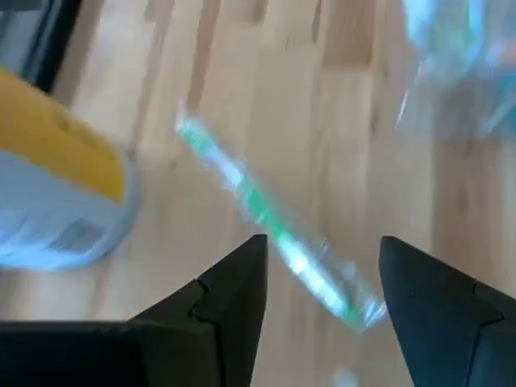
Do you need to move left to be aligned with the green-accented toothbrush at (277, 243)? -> Yes
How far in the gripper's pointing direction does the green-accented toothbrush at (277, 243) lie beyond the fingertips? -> Roughly 11.3 centimeters
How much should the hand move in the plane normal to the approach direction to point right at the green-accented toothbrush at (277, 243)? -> Left: 2.0 centimeters, down: 5.4 centimeters
